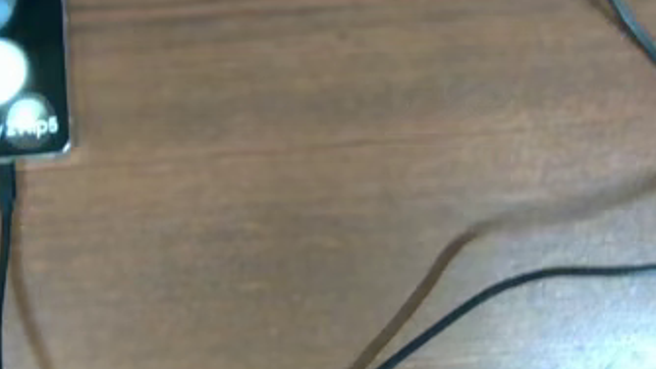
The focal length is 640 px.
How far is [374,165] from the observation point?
1.029 feet

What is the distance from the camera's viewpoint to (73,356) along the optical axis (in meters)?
0.298

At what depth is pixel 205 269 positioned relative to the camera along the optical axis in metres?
0.305

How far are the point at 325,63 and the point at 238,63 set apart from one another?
0.043 metres

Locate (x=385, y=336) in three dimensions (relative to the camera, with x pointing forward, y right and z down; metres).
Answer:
(0.308, 0.027, 0.072)

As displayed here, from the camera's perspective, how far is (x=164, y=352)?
30.1 centimetres

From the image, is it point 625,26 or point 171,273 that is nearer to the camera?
point 171,273

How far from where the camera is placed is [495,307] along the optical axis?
313mm

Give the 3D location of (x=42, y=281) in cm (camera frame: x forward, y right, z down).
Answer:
(30.0, -14.1, 4.8)

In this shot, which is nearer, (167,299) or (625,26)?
(167,299)

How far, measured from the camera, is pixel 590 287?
0.316m

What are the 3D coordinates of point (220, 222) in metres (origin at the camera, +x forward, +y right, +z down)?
(0.307, -0.053, 0.019)

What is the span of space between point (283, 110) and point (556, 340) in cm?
16.9

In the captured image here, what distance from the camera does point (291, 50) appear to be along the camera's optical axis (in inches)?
12.40

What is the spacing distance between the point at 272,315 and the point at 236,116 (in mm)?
98

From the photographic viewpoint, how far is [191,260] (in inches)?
12.01

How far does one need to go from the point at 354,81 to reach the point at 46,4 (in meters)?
0.158

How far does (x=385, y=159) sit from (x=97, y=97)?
0.146 m

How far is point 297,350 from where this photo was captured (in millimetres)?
305

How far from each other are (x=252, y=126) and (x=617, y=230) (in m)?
0.181
